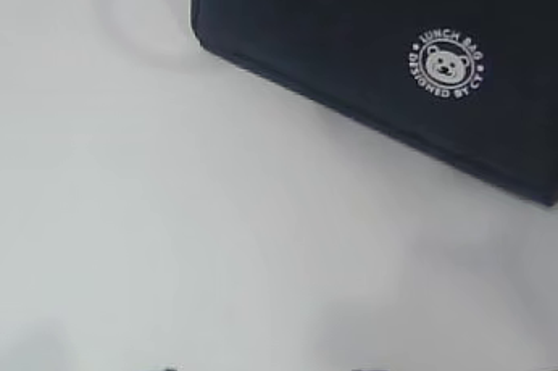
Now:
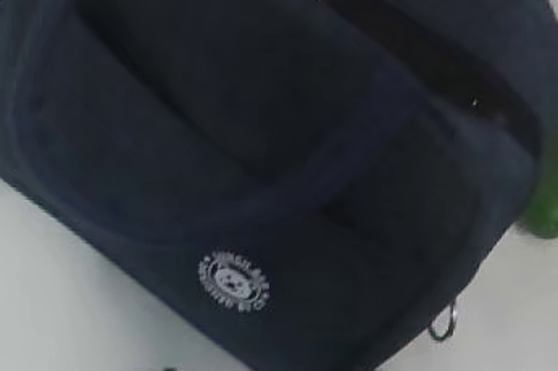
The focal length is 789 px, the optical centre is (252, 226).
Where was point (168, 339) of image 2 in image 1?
[390, 169]
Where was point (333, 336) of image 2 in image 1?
[555, 83]
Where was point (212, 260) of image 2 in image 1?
[421, 46]
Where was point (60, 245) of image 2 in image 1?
[280, 105]
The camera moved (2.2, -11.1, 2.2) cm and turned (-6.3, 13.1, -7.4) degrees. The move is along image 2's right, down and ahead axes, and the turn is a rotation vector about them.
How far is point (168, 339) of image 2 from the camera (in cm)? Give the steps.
In image 1: (390, 169)
Lens distortion: small
With the camera's turn undone = (390, 169) rotated by (6.3, -13.1, 7.4) degrees = (221, 89)
Shift in y = 89 - 339 = -250 px
Pixels from centre = 89 - 226 = -137 px
Depth = (focal length · move down - pixels from centre · move ahead) / shift = (789 · (-11.1) - (-137) · 2.2) / (-250) = (-8757.9 - (-301.4)) / (-250) = -8456.5 / (-250) = 33.8 cm
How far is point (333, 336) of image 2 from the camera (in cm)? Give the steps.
In image 1: (555, 83)
Lens distortion: small
With the camera's turn undone = (555, 83) rotated by (6.3, -13.1, 7.4) degrees = (387, 31)
Shift in y = 31 - 336 = -305 px
Pixels from centre = 31 - 226 = -195 px
Depth = (focal length · move down - pixels from centre · move ahead) / shift = (789 · (-11.1) - (-195) · 2.2) / (-305) = (-8757.9 - (-429)) / (-305) = -8328.9 / (-305) = 27.3 cm
